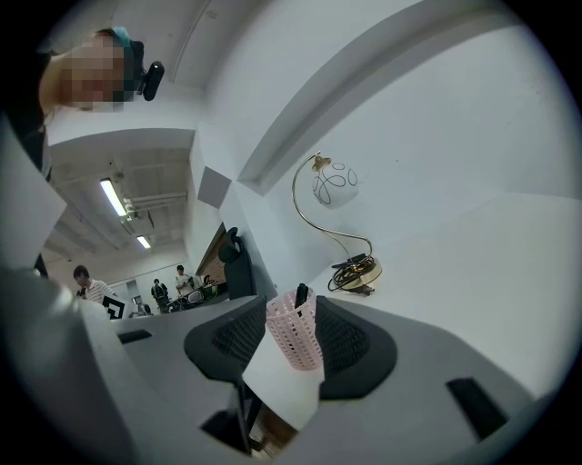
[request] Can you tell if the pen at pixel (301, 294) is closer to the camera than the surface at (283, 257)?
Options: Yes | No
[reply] Yes
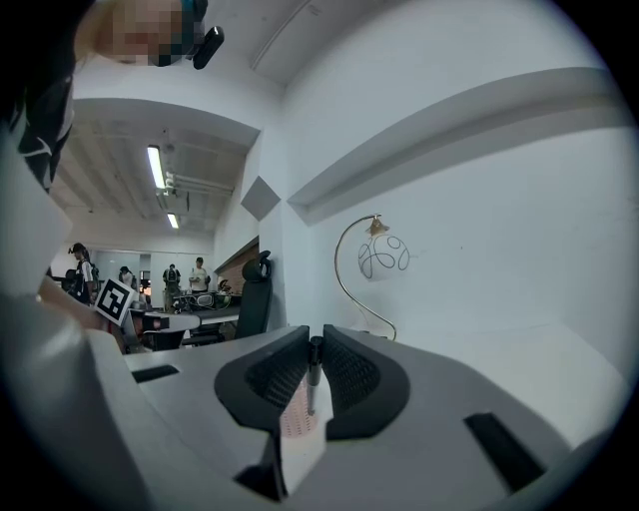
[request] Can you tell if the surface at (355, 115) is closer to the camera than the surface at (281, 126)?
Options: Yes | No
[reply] Yes
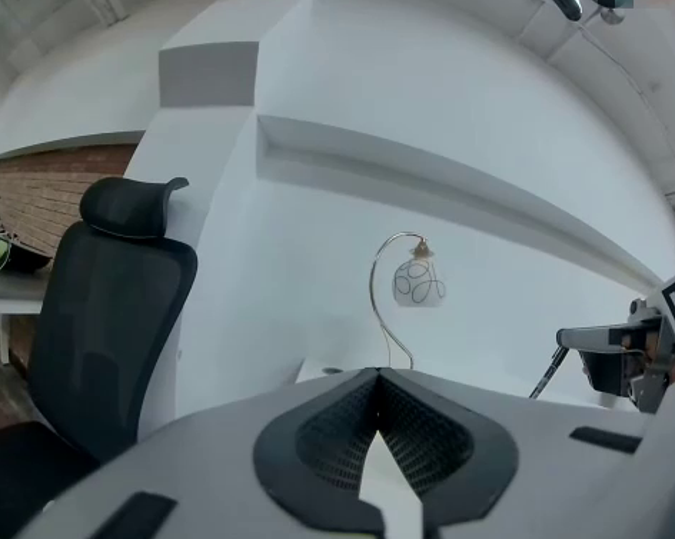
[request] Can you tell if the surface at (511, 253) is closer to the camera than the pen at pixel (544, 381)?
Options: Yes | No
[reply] No
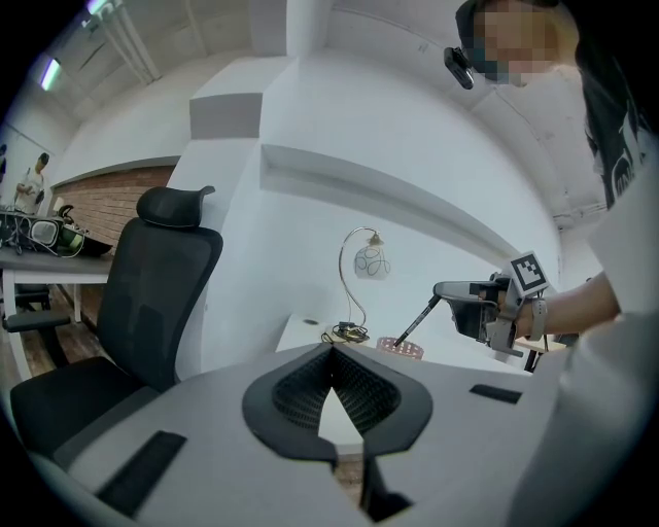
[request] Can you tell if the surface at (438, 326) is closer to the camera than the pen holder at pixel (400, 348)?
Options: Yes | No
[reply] No
